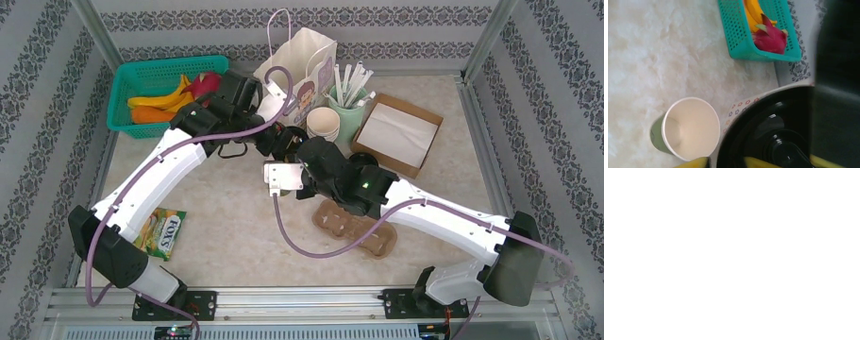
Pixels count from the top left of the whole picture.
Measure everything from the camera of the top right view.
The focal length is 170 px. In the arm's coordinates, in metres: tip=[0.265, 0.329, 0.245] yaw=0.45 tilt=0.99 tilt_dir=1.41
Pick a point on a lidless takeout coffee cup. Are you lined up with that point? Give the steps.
Lidless takeout coffee cup: pixel (690, 128)
Where the gripper would land if lowered straight down: (629, 158)
Error right in the picture ≈ 0.092 m
Error up in the picture ≈ 0.053 m
Picture right, in the arm's axes = (cos(yaw), sin(yaw)) = (cos(0.45), sin(0.45)) = (0.900, 0.435)
Picture up, in the arm's axes = (-sin(yaw), cos(yaw)) = (-0.435, 0.900)
Move = error right * picture right + error up * picture up = 0.092 * (0.900, 0.435) + 0.053 * (-0.435, 0.900) = (0.060, 0.088) m
Target = tip + move = (0.265, 0.329) + (0.060, 0.088) = (0.325, 0.417) m
Distance to move = sqrt(0.060^2 + 0.088^2) = 0.107 m
Lined up (within 0.02 m)? 0.107 >= 0.02, so no
